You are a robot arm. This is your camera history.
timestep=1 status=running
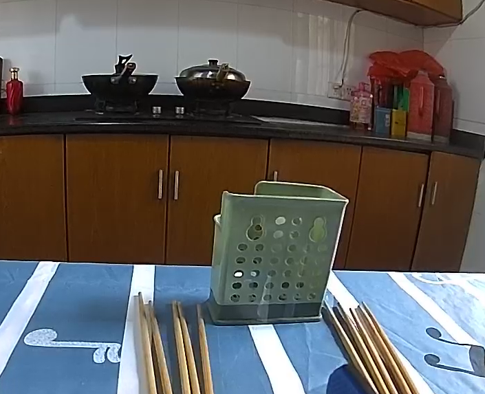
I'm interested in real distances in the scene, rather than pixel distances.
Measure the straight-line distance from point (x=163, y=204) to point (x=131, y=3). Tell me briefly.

I'd say 3.4 feet.

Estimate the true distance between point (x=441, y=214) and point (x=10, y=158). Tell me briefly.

My estimate is 6.1 feet.

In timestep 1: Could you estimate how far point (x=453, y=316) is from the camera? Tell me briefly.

It's roughly 1.6 feet from the lens.

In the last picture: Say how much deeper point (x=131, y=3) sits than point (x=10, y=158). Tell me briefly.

It's 1.7 feet deeper.

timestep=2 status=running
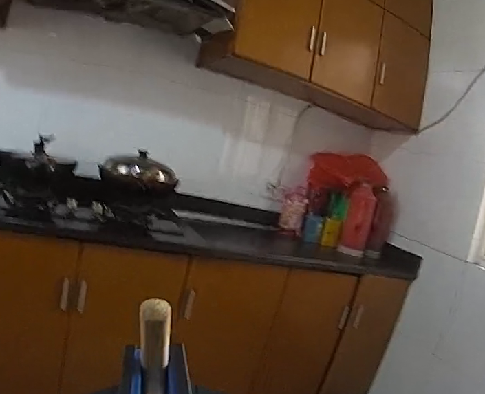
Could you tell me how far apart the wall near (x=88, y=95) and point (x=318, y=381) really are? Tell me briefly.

Around 5.3 feet, point to point.

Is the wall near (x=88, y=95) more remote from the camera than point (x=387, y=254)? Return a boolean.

false

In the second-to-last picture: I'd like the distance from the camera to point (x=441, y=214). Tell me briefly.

Approximately 6.1 feet.

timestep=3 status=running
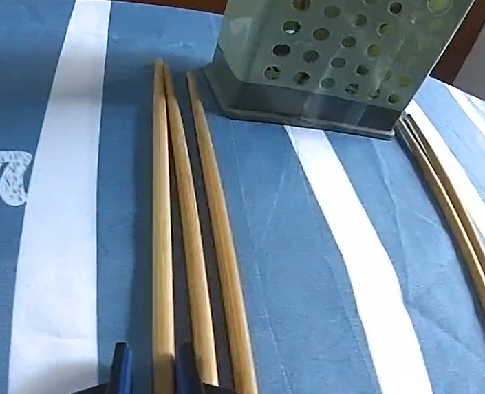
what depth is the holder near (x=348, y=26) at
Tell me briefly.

Its depth is about 0.7 feet.

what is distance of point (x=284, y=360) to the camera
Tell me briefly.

Roughly 0.4 feet.

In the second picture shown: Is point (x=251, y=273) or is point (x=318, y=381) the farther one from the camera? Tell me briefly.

That would be point (x=318, y=381).

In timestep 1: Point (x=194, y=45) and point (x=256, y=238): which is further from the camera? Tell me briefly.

Point (x=194, y=45) is further away.

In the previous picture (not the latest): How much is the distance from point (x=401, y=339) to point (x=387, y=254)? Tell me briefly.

Somewhere around 1.4 feet.

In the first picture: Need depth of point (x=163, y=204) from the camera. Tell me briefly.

It's about 5.0 feet away.

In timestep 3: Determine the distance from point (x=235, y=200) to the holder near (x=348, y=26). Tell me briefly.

About 0.4 feet, straight-line.

